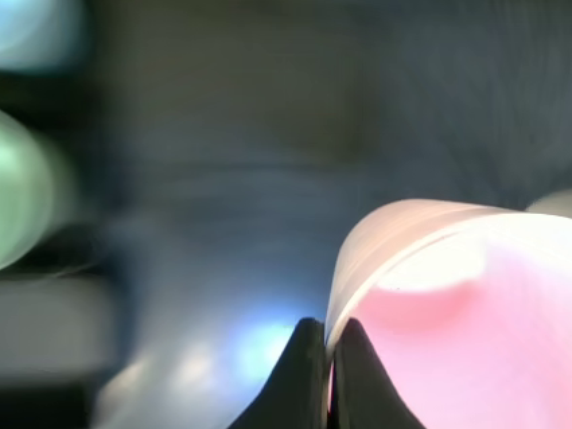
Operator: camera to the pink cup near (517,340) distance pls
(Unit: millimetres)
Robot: 130 millimetres
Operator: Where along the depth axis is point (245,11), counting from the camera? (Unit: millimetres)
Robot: 270 millimetres
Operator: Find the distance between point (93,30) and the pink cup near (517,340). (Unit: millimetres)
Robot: 261 millimetres
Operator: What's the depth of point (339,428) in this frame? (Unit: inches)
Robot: 2.5 inches
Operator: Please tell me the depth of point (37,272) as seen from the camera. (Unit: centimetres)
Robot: 26.3 centimetres
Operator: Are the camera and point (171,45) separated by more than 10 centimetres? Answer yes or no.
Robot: yes
